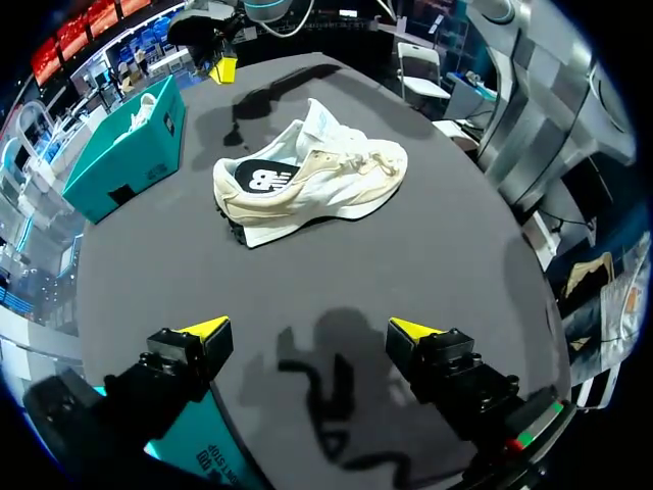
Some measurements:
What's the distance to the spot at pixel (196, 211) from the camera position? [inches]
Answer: 12.7
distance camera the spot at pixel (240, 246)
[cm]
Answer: 29.3
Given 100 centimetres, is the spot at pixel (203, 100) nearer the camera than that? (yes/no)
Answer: yes
